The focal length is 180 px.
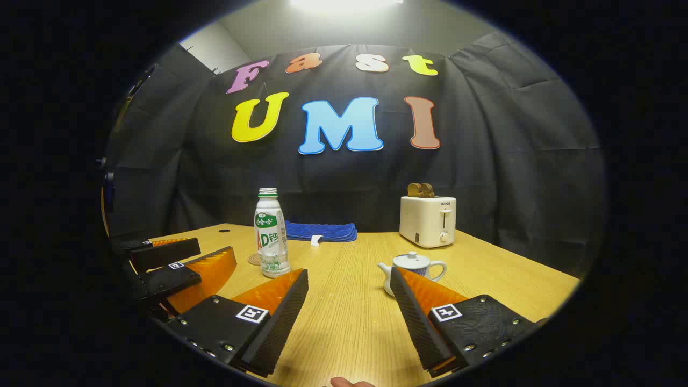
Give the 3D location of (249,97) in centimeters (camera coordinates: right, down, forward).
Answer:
(-54.1, -64.5, 70.2)

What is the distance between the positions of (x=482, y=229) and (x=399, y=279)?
0.702m

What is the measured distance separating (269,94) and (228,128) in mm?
297

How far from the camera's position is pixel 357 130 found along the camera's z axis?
672 mm

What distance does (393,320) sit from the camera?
6.30 inches

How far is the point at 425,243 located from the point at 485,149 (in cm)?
58.8

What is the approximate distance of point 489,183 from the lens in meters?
0.545

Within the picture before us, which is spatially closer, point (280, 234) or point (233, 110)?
point (280, 234)

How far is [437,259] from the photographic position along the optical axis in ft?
1.140

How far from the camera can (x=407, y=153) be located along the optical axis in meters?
0.672

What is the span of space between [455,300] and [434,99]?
972 mm

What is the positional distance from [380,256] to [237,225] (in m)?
0.719

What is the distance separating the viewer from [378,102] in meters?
0.681

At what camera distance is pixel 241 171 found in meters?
0.685

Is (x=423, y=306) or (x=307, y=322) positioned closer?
(x=423, y=306)

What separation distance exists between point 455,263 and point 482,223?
0.424m

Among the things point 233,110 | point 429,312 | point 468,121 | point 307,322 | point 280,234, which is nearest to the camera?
point 429,312

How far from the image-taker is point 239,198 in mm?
705

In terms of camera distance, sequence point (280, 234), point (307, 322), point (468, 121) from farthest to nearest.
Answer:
point (468, 121)
point (280, 234)
point (307, 322)

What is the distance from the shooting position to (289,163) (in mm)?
687

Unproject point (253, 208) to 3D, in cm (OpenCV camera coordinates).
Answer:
(-42.3, 5.5, 71.2)

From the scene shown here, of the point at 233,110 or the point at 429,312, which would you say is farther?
the point at 233,110

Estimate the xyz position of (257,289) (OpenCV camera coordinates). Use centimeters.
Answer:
(-6.3, 7.5, 9.6)
